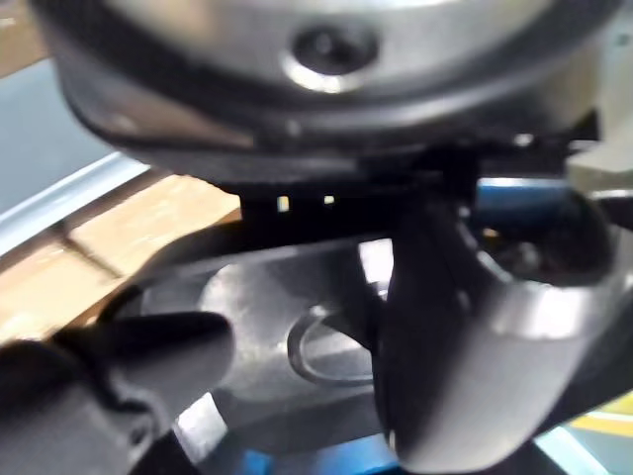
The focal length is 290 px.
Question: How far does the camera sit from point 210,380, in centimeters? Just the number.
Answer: 7.2

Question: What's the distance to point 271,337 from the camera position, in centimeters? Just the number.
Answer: 15.5

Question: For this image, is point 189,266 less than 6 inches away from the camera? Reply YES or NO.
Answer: YES

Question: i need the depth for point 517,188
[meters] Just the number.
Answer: 0.052

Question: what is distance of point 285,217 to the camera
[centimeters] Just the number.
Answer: 8.1

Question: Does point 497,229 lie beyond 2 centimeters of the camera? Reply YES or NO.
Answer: YES

